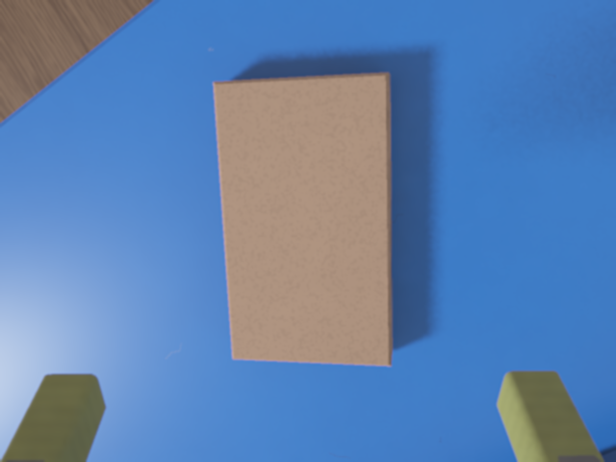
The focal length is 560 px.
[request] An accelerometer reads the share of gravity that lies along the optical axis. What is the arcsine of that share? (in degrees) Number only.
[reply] 74
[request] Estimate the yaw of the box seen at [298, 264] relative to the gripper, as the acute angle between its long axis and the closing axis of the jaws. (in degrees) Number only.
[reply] 88
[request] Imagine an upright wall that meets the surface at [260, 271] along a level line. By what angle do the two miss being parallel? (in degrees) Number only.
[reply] 90
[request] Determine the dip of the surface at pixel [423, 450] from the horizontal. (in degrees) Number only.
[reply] 0
